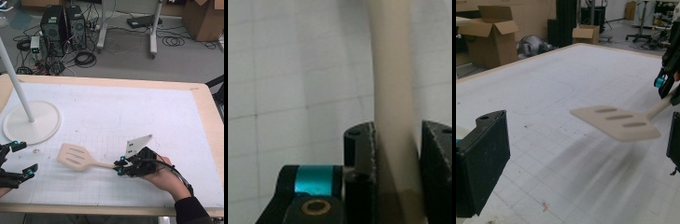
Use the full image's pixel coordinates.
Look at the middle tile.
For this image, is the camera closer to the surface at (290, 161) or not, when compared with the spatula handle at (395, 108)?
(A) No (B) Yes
(A)
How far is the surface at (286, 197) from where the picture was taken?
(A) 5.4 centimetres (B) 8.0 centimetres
(B)
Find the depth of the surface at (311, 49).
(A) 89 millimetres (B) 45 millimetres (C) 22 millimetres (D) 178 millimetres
(D)
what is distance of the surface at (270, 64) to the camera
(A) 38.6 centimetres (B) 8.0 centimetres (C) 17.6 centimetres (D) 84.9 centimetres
(C)
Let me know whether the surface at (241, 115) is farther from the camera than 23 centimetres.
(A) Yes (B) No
(B)
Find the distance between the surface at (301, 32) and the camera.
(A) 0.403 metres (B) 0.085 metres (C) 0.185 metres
(C)
